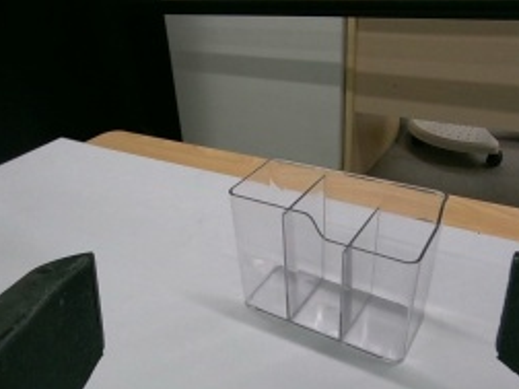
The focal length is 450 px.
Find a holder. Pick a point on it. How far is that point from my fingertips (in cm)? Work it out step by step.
Where the fingertips would meet: pixel (293, 269), depth ~ 11.2 cm
Holder: pixel (361, 262), depth ~ 26.5 cm
Forward = object depth - fingertip depth = 26.5 - 11.2 = 15.3 cm
Right of the fingertips ~ 5.2 cm
Down from the fingertips ~ 0.5 cm
Distance = sqrt(forward**2 + right**2 + down**2) = sqrt(15.3**2 + 5.2**2 + 0.5**2) = 16.2 cm
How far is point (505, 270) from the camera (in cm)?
36.3
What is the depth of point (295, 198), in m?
0.334
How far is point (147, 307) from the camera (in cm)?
36.0
